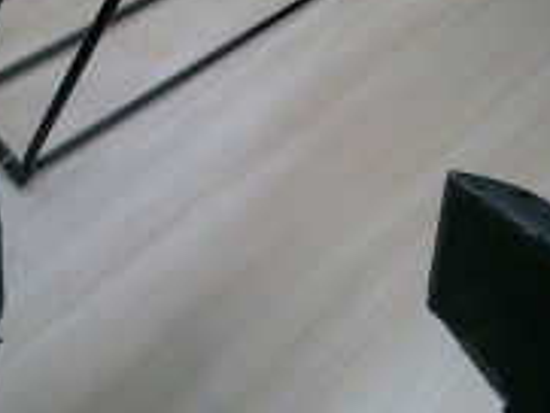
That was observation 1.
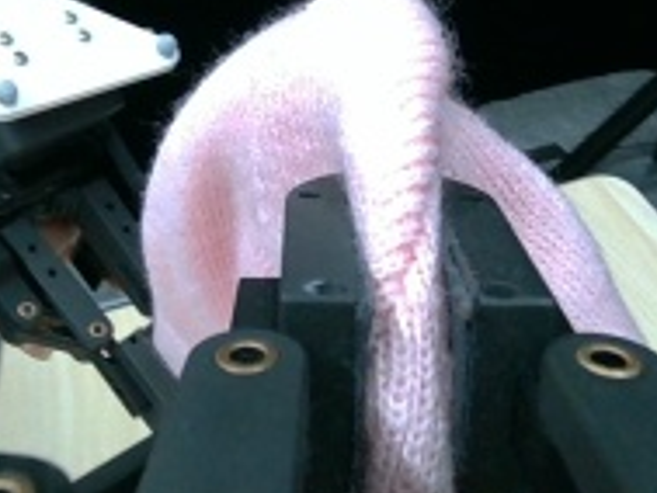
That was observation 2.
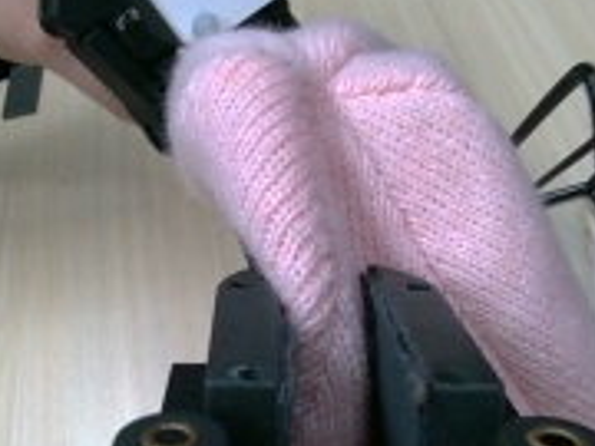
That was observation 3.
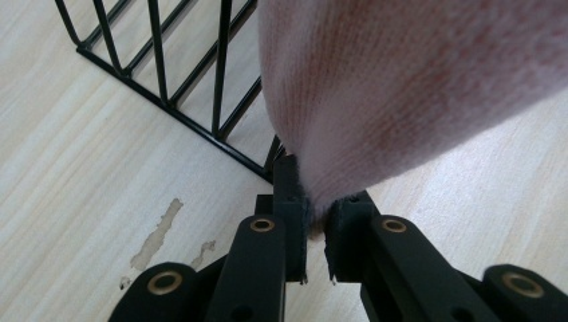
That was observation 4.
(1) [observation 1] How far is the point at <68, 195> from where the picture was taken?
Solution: ~7.3 in
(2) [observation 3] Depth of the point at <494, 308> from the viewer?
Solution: ~4.8 in
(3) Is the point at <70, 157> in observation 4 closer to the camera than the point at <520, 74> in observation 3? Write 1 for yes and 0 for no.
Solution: 1
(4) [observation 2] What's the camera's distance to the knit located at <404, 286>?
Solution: ~3.5 in
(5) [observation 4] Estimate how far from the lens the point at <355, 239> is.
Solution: ~3.1 in
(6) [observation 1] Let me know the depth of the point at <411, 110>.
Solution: ~9.5 in
